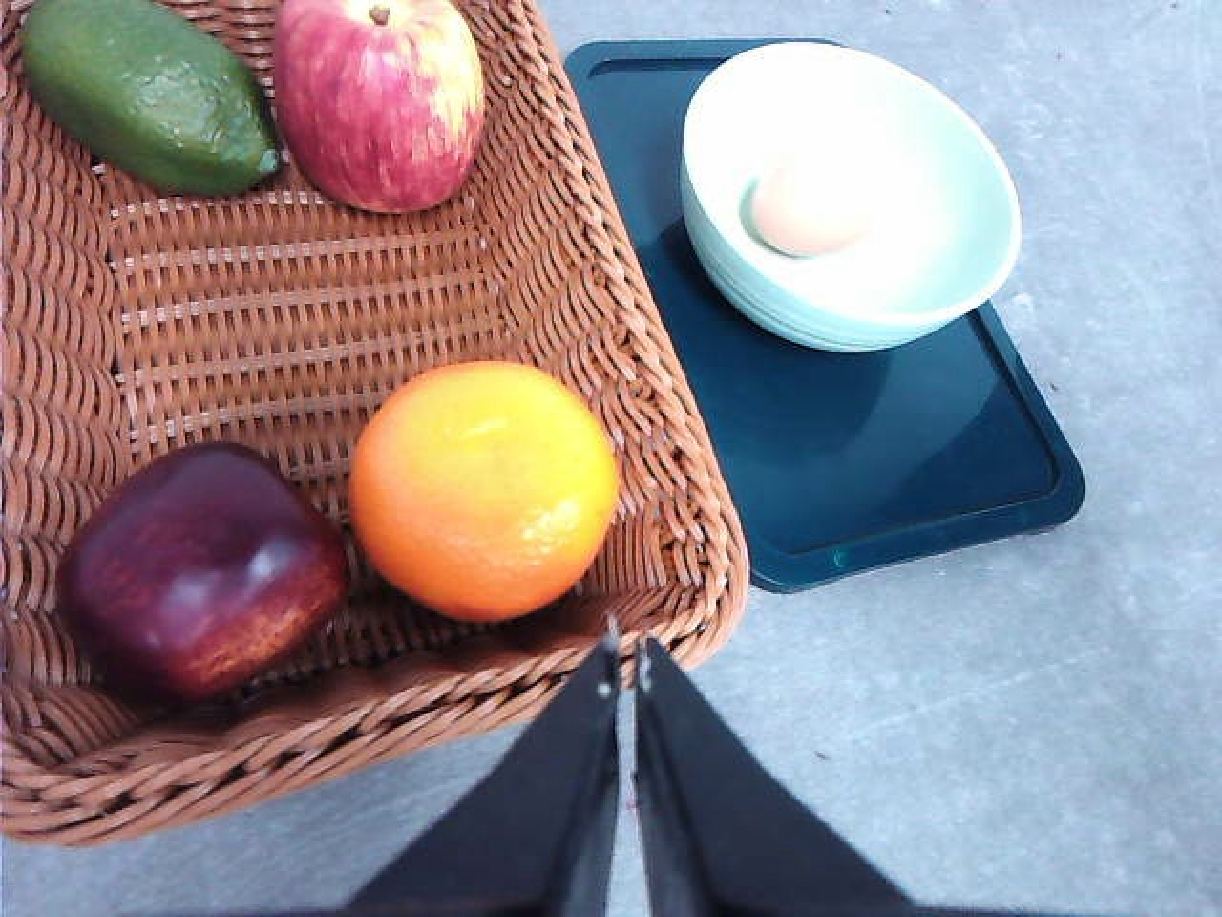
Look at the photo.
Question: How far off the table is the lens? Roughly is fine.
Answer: It's 28 centimeters up.

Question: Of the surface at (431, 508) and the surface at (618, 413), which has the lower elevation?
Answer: The surface at (618, 413) is lower.

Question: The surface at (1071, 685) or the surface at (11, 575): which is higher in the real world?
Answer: The surface at (11, 575) is higher.

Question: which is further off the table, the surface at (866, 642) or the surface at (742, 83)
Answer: It's the surface at (742, 83).

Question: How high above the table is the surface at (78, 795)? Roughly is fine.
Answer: It's 7 centimeters up.

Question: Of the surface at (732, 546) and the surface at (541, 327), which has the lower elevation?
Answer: The surface at (541, 327) is lower.

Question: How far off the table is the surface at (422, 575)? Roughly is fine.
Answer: Its height is 6 centimeters.

